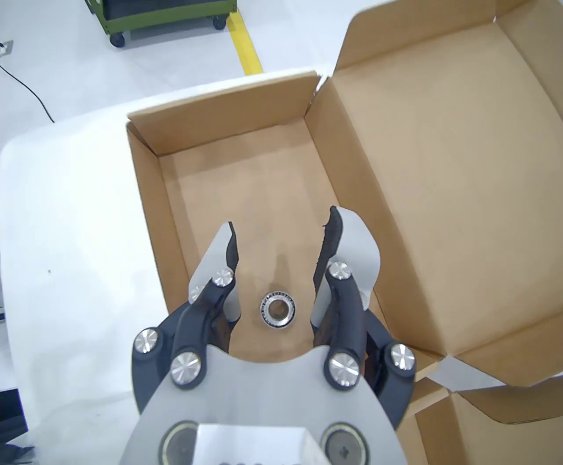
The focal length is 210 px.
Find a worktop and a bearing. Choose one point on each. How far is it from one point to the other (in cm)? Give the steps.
Worktop: pixel (66, 198), depth ≈ 24.4 cm
Bearing: pixel (277, 310), depth ≈ 22.3 cm
Difference across the image ≈ 28.7 cm
Depth difference = 24.4 - 22.3 = 2.1 cm
Straight-line distance = sqrt(difference across the image^2 + depth difference^2) = sqrt(28.7^2 + 2.1^2) = 28.8 cm
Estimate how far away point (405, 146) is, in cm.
19.4
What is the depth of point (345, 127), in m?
0.213
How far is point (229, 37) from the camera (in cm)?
100.9
